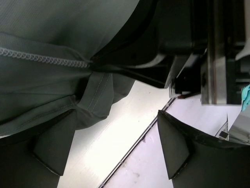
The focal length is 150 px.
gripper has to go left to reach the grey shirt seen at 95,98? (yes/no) Yes
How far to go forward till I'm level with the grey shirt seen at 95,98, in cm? 2.7 cm
